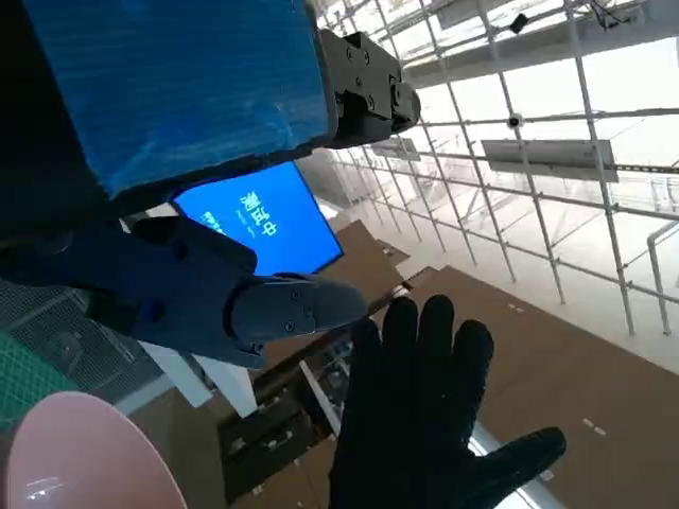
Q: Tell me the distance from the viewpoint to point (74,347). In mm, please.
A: 1366 mm
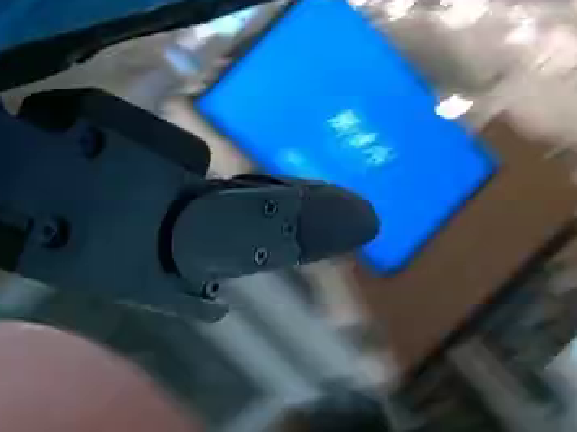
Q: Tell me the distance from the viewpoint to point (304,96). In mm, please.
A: 1411 mm
